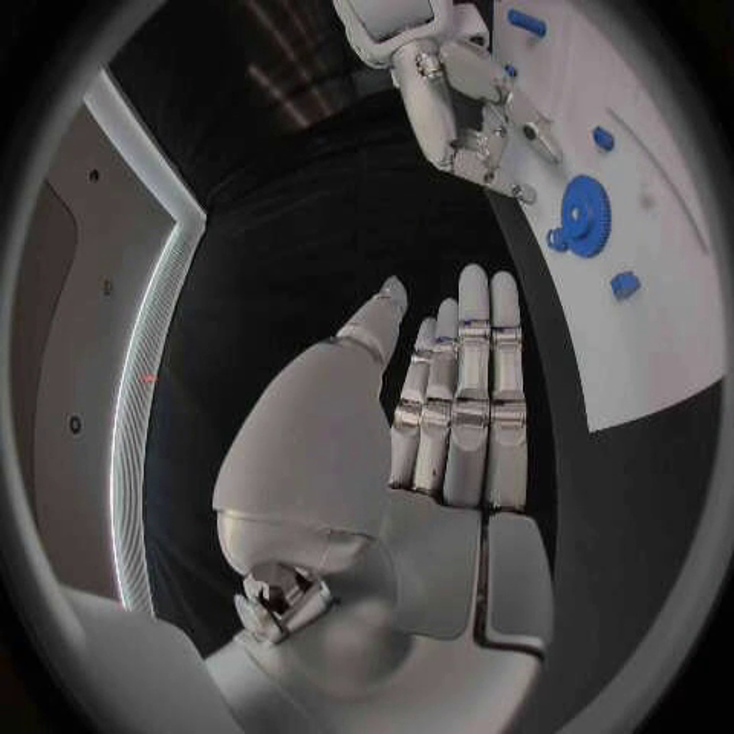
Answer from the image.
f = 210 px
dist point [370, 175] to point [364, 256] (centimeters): 50.9
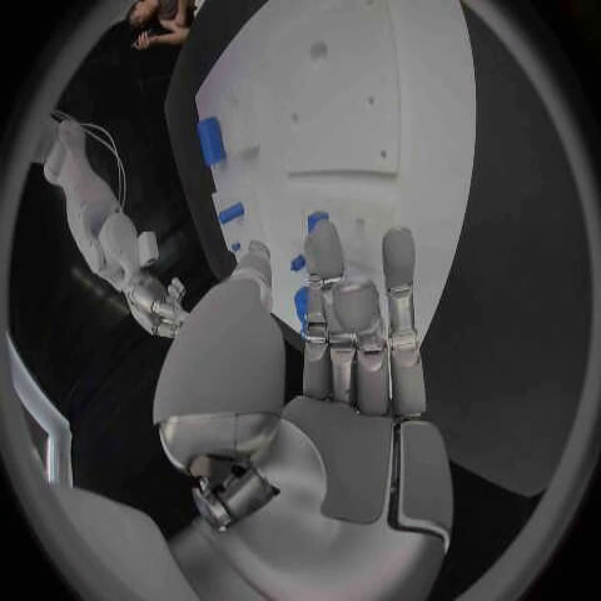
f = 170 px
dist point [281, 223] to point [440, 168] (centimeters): 17.7
